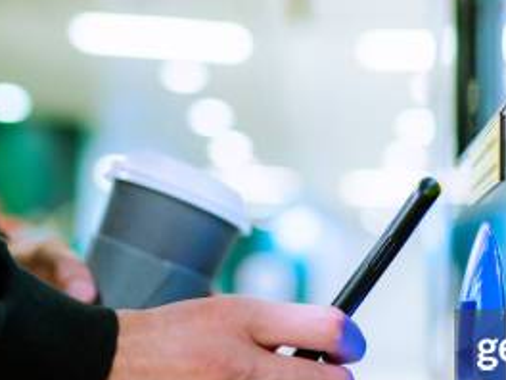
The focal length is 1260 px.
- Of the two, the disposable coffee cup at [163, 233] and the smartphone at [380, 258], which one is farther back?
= disposable coffee cup
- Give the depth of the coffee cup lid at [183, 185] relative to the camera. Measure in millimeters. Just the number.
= 799
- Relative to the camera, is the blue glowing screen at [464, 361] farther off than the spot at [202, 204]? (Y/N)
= N
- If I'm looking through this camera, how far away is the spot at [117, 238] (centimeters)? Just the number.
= 82.4
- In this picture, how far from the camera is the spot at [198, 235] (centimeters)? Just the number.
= 80.7
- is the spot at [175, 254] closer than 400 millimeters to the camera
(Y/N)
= N
